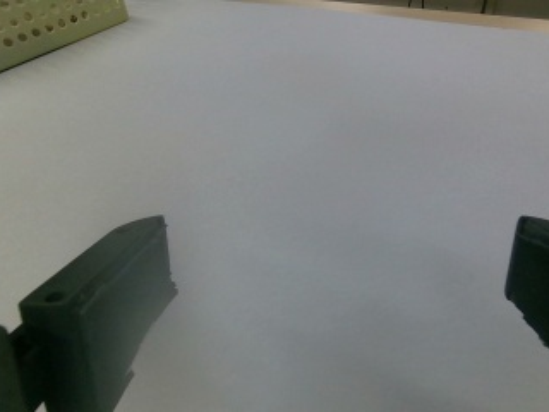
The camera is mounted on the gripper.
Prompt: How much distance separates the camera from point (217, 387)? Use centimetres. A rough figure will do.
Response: 14

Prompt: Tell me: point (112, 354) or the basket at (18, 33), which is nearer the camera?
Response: point (112, 354)

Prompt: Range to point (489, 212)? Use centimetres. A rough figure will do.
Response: 18

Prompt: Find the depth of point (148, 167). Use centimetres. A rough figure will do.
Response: 25

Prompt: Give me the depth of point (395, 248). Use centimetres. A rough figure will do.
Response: 17

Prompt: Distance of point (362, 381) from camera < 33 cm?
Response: Yep

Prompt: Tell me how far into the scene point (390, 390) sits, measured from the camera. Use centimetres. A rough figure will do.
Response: 13

